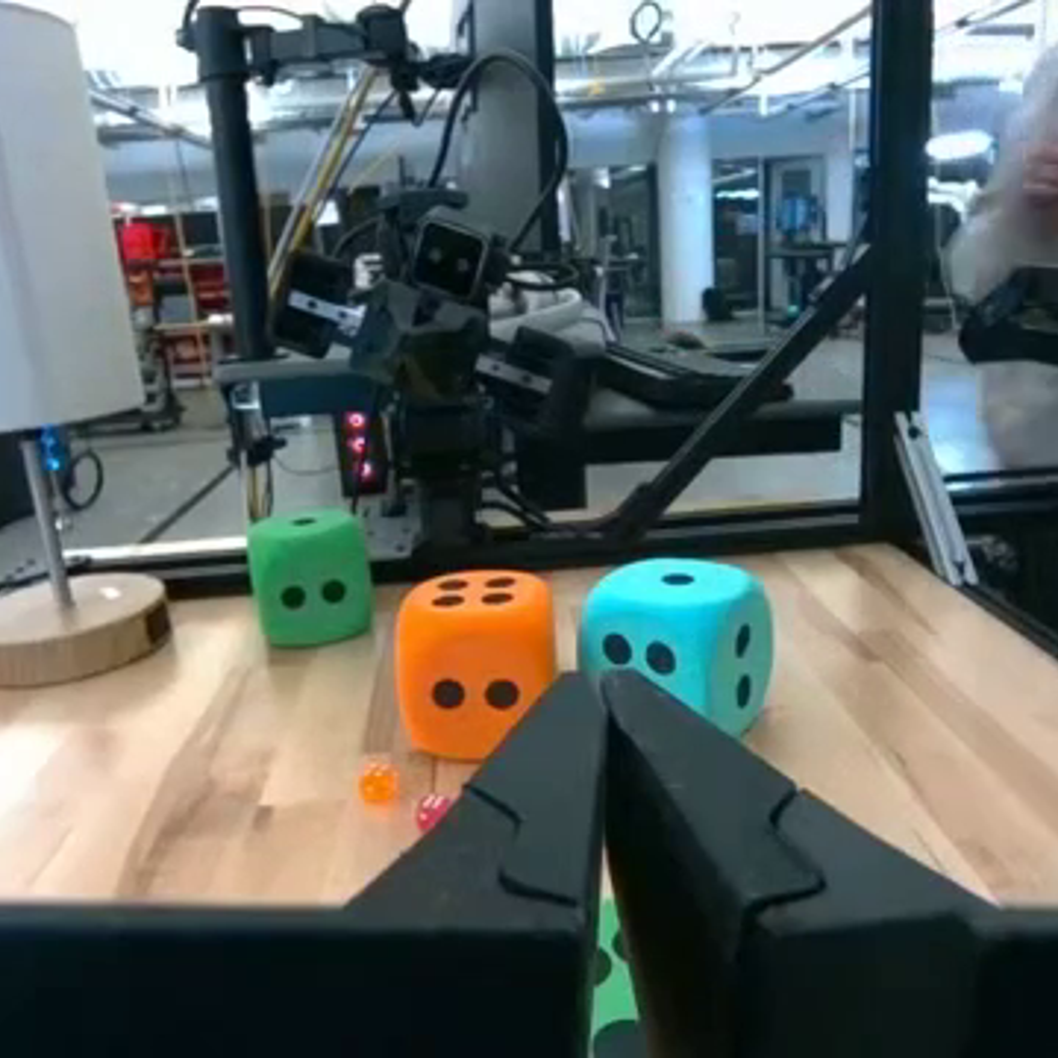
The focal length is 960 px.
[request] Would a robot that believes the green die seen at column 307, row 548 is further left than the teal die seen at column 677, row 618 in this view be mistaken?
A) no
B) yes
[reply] A
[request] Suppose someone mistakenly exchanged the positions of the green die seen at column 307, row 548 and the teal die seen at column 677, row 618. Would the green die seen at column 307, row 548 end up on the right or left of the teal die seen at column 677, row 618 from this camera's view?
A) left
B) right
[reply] B
